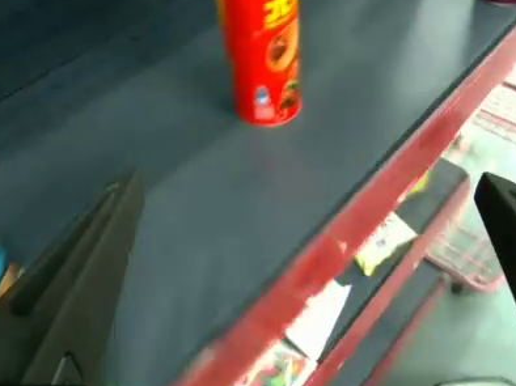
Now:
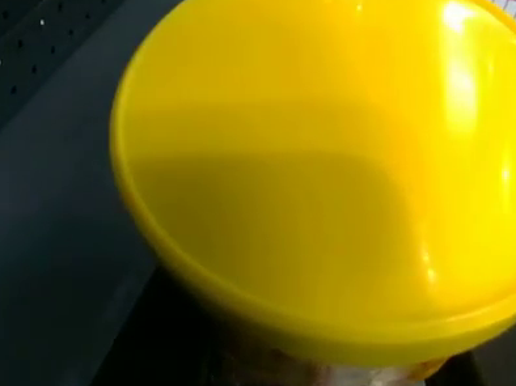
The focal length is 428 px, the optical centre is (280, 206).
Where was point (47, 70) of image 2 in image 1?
out of view
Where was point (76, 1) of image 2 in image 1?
out of view
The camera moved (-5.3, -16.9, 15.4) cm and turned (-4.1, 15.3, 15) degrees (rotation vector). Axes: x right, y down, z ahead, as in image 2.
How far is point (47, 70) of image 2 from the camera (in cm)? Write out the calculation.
Match in image 1: out of view, so can't triangulate
Estimated depth ≈ 36.1 cm
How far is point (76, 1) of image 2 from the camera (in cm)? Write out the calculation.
Match in image 1: out of view, so can't triangulate
Estimated depth ≈ 37.7 cm
